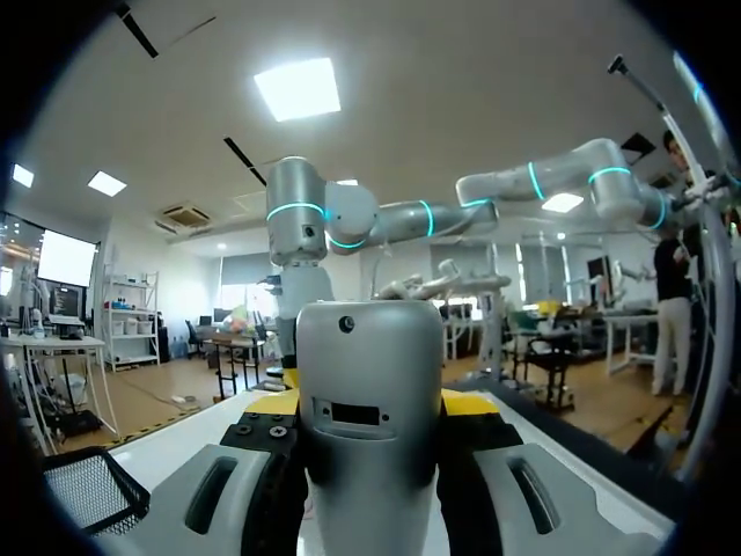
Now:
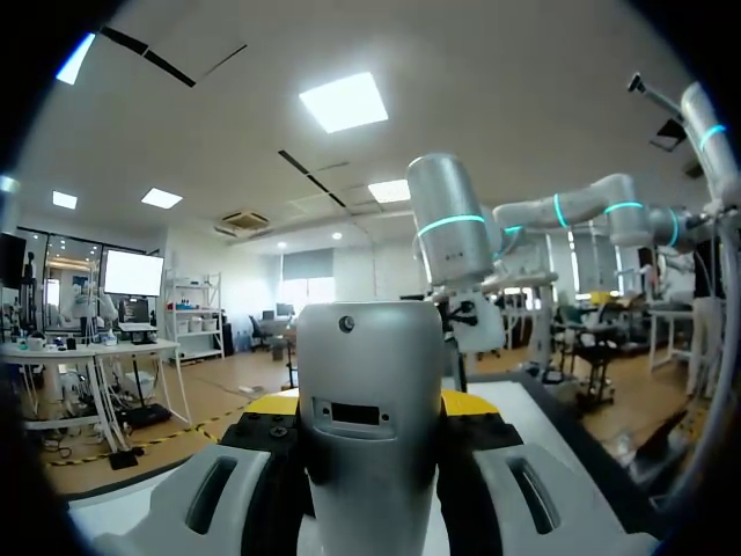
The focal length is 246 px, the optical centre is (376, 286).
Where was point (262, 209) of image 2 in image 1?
[203, 204]
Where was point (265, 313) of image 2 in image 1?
[202, 318]
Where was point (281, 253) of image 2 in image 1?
[221, 255]
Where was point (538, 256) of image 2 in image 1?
[489, 260]
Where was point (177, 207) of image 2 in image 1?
[121, 196]
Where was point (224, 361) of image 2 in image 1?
[159, 368]
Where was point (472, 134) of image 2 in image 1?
[427, 135]
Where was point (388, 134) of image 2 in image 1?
[339, 129]
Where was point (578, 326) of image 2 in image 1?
[532, 332]
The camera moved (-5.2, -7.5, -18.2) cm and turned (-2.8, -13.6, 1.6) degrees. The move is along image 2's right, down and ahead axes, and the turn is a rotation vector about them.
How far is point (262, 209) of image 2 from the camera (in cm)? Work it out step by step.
Same point in image 1: (203, 204)
Lens distortion: too large to triangulate
Estimated depth ≈ 354.8 cm
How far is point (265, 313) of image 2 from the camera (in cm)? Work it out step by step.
Same point in image 1: (202, 318)
Lens distortion: too large to triangulate
Estimated depth ≈ 570.0 cm
